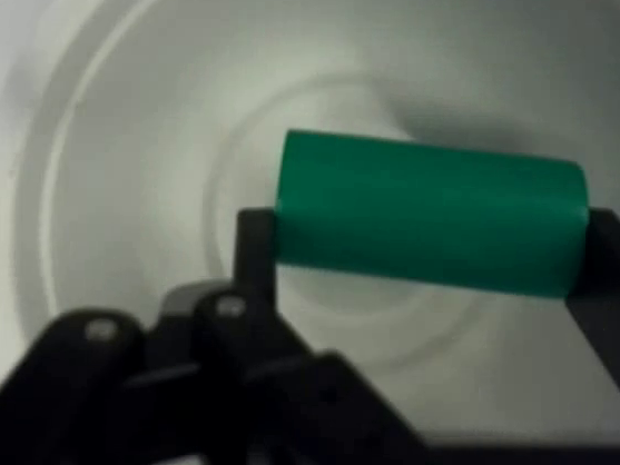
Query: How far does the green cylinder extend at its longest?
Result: about 6.0 cm
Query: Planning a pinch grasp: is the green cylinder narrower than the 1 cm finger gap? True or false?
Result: false
